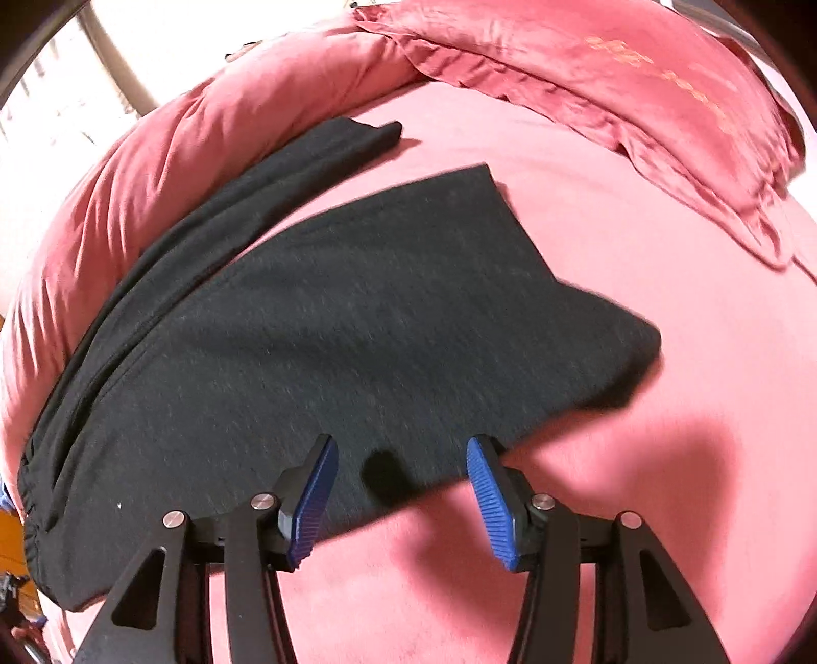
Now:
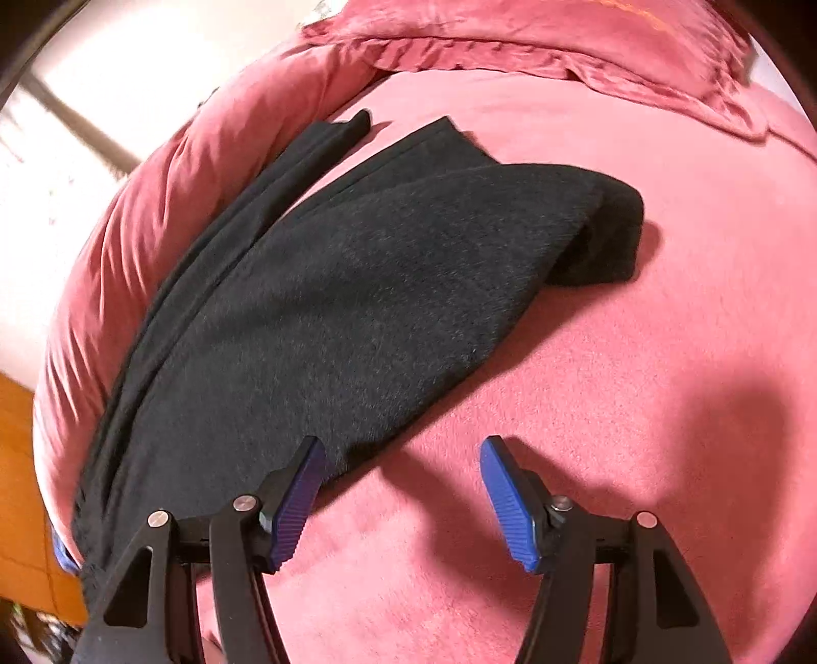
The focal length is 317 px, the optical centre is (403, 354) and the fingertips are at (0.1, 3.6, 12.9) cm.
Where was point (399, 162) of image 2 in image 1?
[424, 205]
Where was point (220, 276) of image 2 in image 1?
[206, 270]
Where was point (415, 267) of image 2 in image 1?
[427, 362]
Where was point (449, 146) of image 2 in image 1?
[482, 203]
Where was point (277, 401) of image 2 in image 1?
[255, 442]
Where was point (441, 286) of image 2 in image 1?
[449, 388]
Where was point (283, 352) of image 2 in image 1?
[266, 391]
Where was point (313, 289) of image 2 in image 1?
[311, 343]
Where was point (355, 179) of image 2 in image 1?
[371, 209]
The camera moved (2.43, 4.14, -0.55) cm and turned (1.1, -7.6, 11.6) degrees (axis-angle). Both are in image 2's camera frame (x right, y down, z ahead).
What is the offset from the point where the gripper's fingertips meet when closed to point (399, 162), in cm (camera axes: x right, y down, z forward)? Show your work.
In image 1: (424, 205)
Lens distortion: too large to triangulate
Estimated depth ≈ 21.1 cm
Right of the camera ≈ -0.3 cm
Down from the camera ≈ -14.8 cm
Offset = (right, down, depth) - fingertips = (-0.3, -14.8, 21.1) - (0.1, 3.6, 12.9) = (-0.4, -18.4, 8.2) cm
Is that point where the fingertips would close? no
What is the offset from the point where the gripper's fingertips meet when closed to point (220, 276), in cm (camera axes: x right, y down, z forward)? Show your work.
In image 1: (206, 270)
Lens distortion: too large to triangulate
Estimated depth ≈ 27.1 cm
Right of the camera ≈ -18.2 cm
Down from the camera ≈ -7.8 cm
Offset = (right, down, depth) - fingertips = (-18.2, -7.8, 27.1) - (0.1, 3.6, 12.9) = (-18.3, -11.4, 14.2) cm
Is that point where the fingertips would close? no
